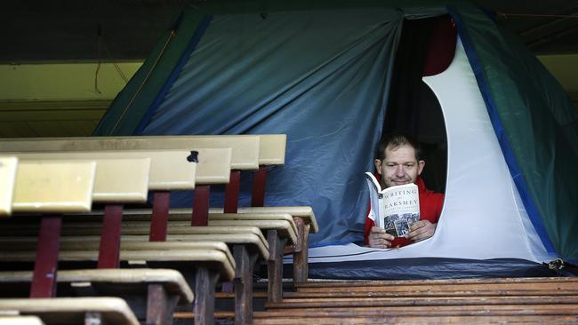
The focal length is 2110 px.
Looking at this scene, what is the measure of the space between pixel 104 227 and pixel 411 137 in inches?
186

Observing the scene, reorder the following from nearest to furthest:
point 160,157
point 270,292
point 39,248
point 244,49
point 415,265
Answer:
point 39,248 < point 160,157 < point 270,292 < point 415,265 < point 244,49

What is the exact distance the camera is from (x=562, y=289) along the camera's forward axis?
7.96 meters

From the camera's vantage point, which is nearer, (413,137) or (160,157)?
(160,157)

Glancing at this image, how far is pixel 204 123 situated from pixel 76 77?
5.21 metres

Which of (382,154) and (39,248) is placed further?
(382,154)

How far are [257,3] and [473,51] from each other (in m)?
1.46

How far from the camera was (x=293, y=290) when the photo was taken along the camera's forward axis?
8.60 m

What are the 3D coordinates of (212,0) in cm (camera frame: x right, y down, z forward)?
(-44, -92, 1197)

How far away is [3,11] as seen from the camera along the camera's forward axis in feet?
45.1

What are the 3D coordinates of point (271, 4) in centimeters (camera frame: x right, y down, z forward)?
(-9, -86, 1148)

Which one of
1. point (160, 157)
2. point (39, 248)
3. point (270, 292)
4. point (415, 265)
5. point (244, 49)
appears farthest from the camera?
point (244, 49)

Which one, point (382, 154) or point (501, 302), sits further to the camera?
point (382, 154)

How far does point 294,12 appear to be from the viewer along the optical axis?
11.4 metres

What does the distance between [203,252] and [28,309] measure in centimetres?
104

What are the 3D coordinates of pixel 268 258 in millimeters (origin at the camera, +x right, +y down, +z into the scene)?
(-75, 348, 7617)

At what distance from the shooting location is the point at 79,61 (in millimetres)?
15930

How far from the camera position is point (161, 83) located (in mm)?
11055

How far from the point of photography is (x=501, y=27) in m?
11.1

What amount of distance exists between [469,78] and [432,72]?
303 mm

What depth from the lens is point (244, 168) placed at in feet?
26.8

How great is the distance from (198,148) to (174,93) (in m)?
3.39

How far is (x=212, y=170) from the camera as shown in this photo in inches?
286
